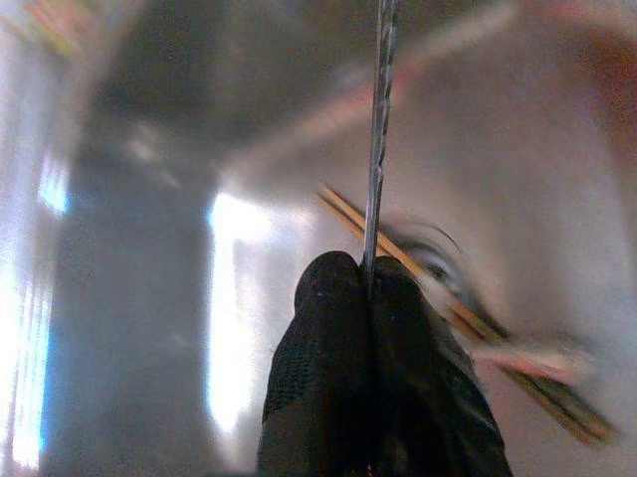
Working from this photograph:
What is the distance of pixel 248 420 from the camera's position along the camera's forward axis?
336mm

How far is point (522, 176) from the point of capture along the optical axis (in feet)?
0.739

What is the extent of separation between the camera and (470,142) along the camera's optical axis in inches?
9.74

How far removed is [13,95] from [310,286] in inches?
16.34

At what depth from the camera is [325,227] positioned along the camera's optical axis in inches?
12.70

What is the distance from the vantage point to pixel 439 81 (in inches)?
10.04

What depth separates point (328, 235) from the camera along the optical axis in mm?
319

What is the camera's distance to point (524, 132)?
0.738 ft

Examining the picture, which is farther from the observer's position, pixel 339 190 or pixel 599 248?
pixel 339 190

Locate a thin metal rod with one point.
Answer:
(377, 129)

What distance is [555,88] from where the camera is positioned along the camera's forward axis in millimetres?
215

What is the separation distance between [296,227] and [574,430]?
23.2cm

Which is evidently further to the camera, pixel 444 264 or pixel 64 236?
pixel 64 236

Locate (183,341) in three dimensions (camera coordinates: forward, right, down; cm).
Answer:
(34.0, -11.6, 8.6)

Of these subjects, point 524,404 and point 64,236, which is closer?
point 524,404

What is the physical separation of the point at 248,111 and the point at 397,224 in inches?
5.85

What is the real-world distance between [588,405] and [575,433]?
1.5 centimetres

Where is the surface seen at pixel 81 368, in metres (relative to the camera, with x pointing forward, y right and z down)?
(0.291, -0.174, 0.093)
